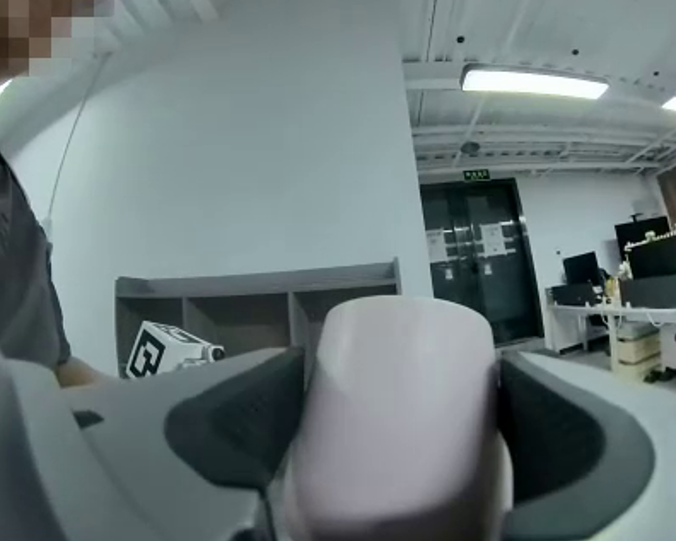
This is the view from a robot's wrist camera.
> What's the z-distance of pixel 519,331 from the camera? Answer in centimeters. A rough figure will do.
roughly 299 cm
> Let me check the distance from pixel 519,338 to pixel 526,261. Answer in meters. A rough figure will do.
roughly 1.10 m
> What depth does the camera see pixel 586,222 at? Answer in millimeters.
roughly 2751 mm
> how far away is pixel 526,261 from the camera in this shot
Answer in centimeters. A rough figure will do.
roughly 301 cm
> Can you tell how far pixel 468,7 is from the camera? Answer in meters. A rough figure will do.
roughly 0.95 m
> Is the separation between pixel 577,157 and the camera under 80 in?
no
